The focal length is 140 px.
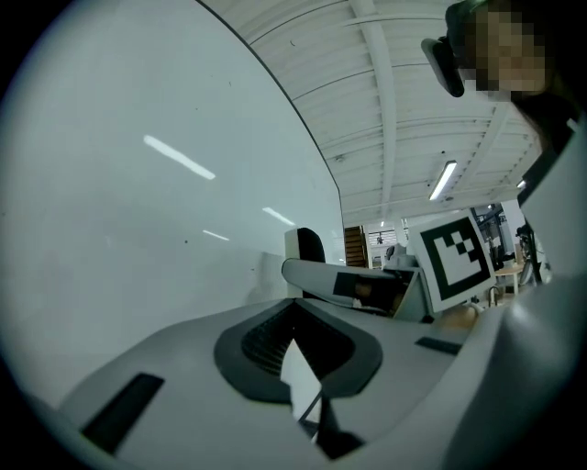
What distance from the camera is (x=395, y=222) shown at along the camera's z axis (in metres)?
4.015

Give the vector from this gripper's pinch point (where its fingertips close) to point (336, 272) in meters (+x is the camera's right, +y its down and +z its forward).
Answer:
(0.027, -0.022, 0.000)

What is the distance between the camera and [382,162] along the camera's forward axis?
2.193 m

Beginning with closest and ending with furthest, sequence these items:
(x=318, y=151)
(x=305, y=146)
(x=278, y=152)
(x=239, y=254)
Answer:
1. (x=239, y=254)
2. (x=278, y=152)
3. (x=305, y=146)
4. (x=318, y=151)

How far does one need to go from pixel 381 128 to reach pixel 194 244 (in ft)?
8.616

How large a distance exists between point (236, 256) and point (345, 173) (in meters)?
3.021

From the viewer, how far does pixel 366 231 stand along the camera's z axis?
14.795ft

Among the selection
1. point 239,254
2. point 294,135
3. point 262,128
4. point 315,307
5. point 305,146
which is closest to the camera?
point 315,307

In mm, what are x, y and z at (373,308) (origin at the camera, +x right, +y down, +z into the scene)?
(63, 60, 94)

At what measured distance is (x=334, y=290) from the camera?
0.347 feet

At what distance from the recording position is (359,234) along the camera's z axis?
15.106ft

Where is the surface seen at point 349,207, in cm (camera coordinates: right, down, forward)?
(156.2, -74.3, 370.0)

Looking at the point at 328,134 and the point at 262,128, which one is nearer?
the point at 262,128

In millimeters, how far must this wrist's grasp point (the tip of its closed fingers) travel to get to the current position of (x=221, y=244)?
91

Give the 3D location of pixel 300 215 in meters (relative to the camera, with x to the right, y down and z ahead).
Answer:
(0.013, -0.042, 0.299)

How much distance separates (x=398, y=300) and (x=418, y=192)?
414.4 centimetres

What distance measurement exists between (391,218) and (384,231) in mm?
559

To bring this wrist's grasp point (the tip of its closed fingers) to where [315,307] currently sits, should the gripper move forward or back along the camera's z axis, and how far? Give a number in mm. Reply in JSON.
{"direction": "back", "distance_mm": 23}

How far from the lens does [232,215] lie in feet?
0.468

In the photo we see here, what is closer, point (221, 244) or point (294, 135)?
point (221, 244)

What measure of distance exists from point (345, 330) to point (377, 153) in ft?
9.493

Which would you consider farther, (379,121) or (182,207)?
(379,121)

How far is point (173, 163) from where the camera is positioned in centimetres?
8.9

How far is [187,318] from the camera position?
3.27 inches

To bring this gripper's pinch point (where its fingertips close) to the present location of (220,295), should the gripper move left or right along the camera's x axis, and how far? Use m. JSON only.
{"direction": "left", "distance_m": 0.077}

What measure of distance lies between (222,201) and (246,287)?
0.096 metres

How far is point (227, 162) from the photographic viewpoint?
14.4 cm
